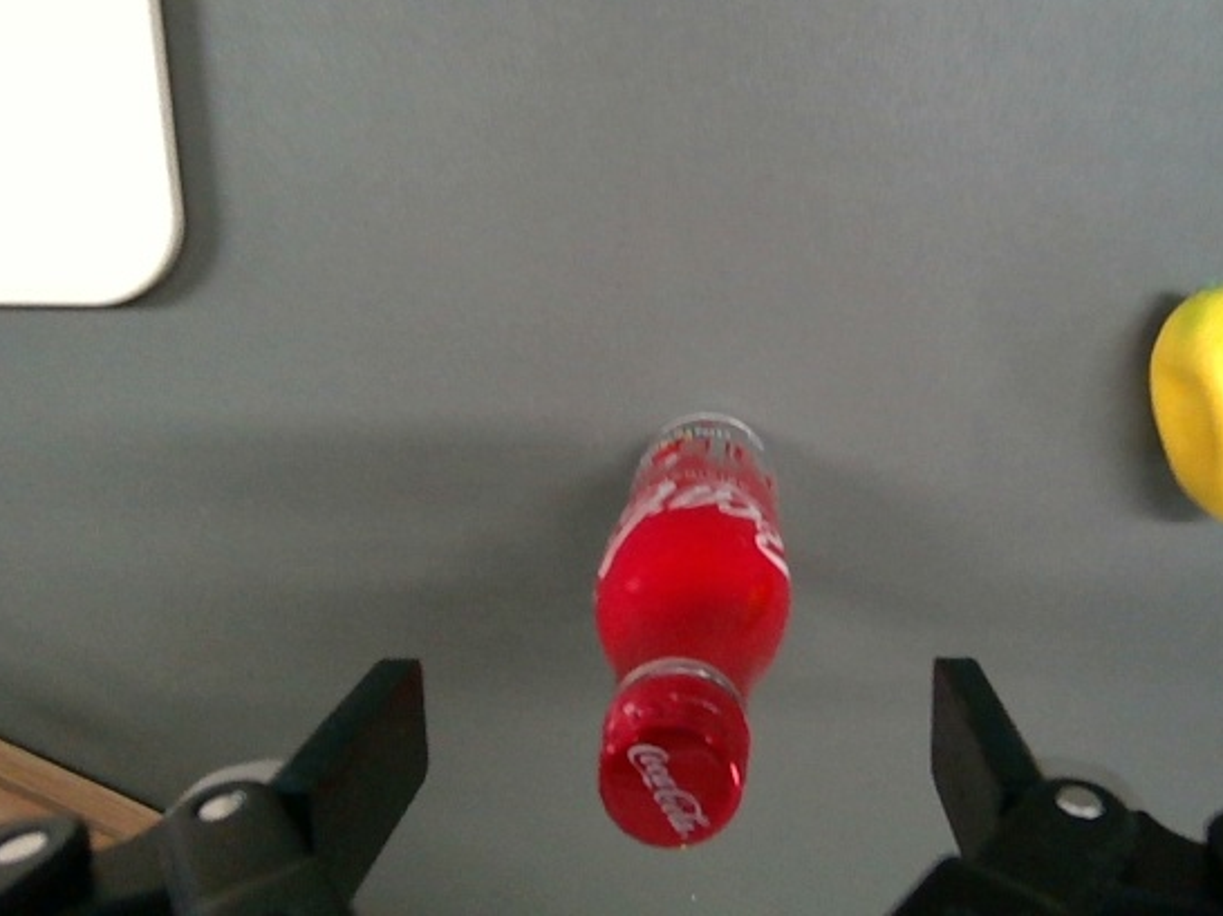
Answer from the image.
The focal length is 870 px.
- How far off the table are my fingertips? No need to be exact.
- The tips are 7 inches up.
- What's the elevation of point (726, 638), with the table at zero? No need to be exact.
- It's 6 inches up.
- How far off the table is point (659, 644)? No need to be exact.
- It's 6 inches up.
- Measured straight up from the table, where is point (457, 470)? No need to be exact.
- Its height is 0 inches.
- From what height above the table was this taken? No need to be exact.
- The camera is at 12 inches.
